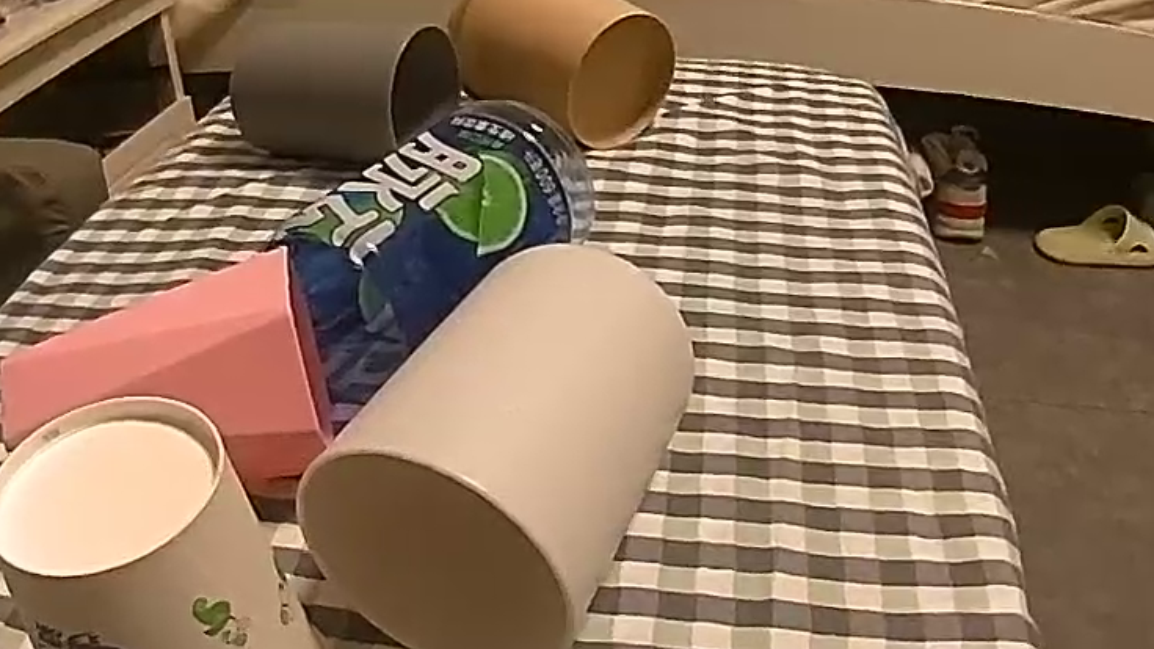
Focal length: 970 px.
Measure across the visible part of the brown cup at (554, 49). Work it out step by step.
Actual span: about 11.2 cm
Edges: (460, 2), (660, 103)
Apparent span = sqrt((660 - 460)^2 + (103 - 2)^2) = 224 px
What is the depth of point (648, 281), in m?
0.26
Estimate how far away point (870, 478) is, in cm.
27.6
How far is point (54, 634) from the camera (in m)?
0.16
